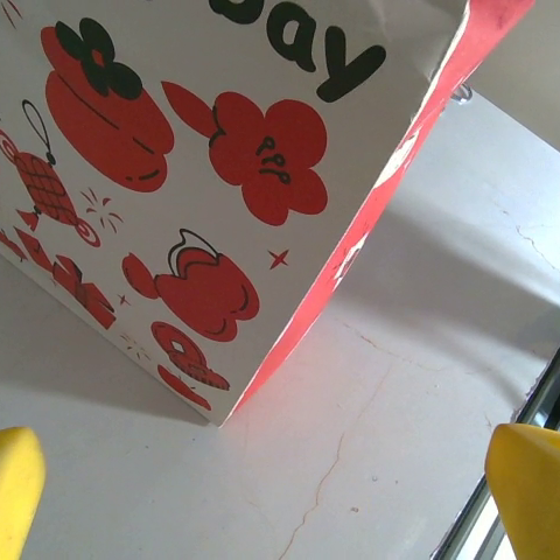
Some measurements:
The lateral shift required before the jaws line up with the bag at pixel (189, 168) is 1 in to the left.
The approach depth from the fingertips to the bag is about 3 in.
